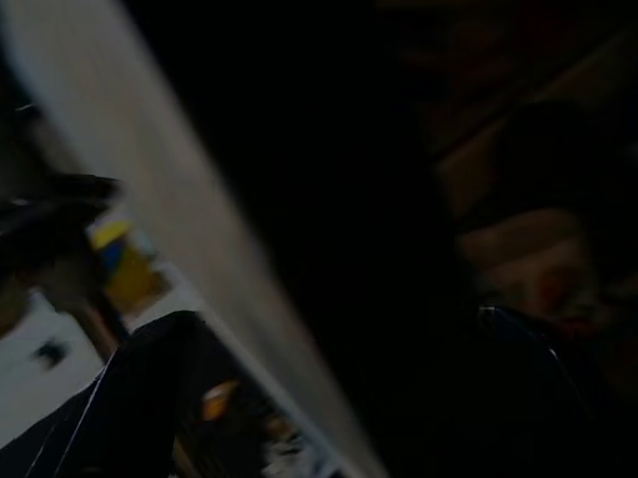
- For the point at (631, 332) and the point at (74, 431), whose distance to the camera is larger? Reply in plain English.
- Comparing the point at (74, 431) and the point at (631, 332), the more distant object is the point at (631, 332).
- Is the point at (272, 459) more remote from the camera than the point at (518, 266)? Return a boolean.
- True
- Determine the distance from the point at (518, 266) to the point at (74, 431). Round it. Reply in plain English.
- The 3D distance between the point at (518, 266) and the point at (74, 431) comes to 88 centimeters.
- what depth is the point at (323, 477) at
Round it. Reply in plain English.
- The camera is separated from the point at (323, 477) by 94 centimeters.
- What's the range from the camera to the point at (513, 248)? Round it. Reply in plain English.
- The camera is separated from the point at (513, 248) by 89 centimeters.
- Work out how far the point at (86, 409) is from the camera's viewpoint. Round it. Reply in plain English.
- The point at (86, 409) appears at a camera distance of 7 centimeters.
